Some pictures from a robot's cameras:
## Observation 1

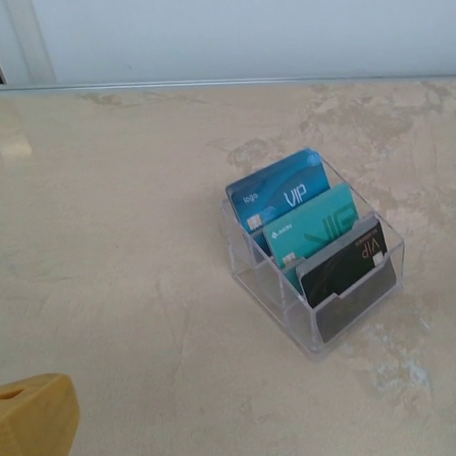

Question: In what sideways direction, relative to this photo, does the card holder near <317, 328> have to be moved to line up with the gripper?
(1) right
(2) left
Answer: (2) left

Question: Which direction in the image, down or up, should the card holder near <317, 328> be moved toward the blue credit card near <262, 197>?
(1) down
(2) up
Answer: (2) up

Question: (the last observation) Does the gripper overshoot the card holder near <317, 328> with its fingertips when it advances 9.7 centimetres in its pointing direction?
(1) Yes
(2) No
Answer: (2) No

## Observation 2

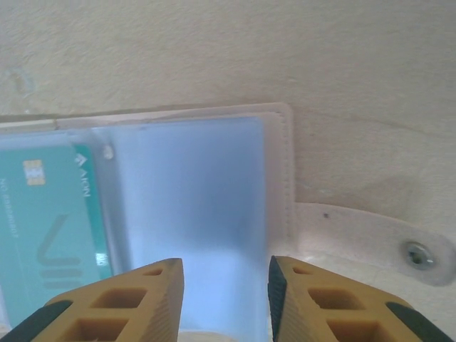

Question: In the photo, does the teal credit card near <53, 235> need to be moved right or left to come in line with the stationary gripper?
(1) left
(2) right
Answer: (2) right

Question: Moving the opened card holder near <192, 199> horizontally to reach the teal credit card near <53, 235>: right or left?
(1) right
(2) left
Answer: (2) left

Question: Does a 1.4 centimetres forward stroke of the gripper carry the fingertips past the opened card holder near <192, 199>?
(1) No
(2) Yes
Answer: (1) No

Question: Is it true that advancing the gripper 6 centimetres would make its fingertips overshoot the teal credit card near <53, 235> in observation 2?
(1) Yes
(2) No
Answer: (1) Yes

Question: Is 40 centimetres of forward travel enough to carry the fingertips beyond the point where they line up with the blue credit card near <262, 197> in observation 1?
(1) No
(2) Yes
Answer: (2) Yes

